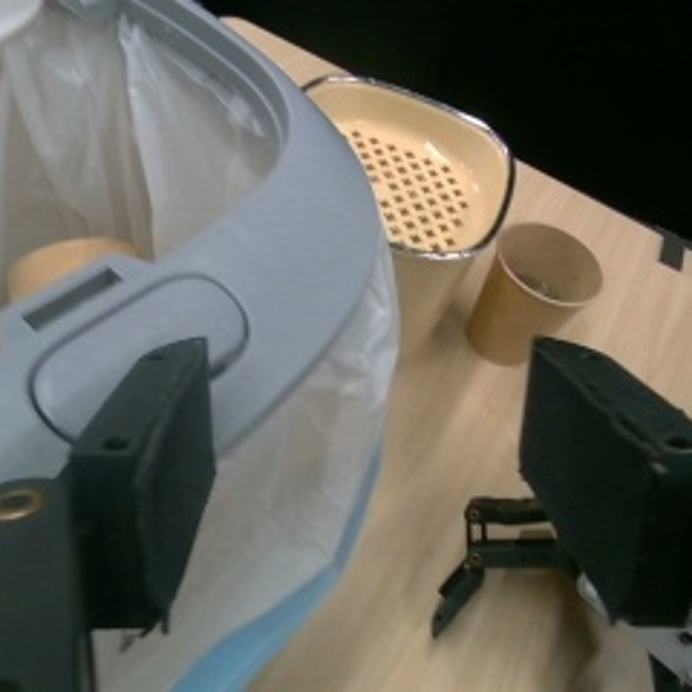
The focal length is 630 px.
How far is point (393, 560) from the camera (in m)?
0.35
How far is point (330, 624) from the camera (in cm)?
32.7
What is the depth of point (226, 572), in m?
0.15
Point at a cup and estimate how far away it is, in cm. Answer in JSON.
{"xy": [543, 275], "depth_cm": 43.7}
